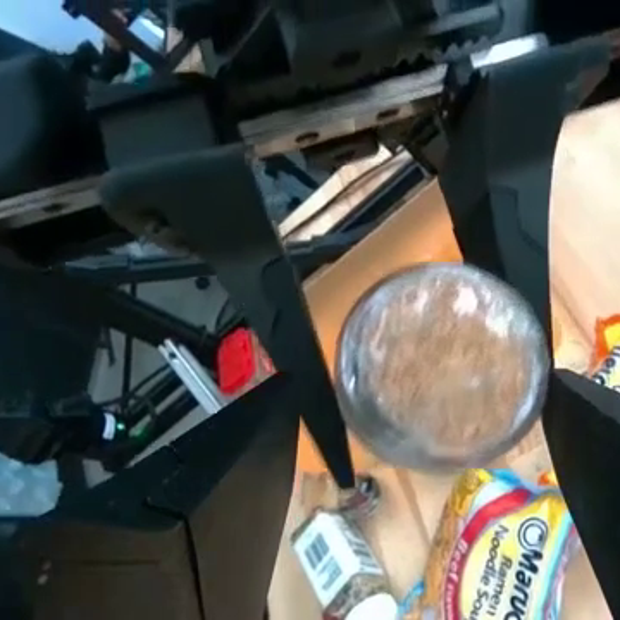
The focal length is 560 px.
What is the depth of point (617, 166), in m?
0.476
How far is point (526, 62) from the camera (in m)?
0.114
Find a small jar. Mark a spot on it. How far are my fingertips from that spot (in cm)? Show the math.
Where the fingertips would meet: at (434, 401), depth ≈ 10.9 cm
Small jar: at (345, 574), depth ≈ 42.8 cm
Forward = object depth - fingertip depth = 42.8 - 10.9 = 31.9 cm
Right of the fingertips ≈ -3.7 cm
Down from the fingertips ≈ 18.7 cm
Distance = √(forward² + right² + down²) = √(31.9² + (-3.7)² + 18.7²) = 37.2 cm
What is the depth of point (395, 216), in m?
0.545
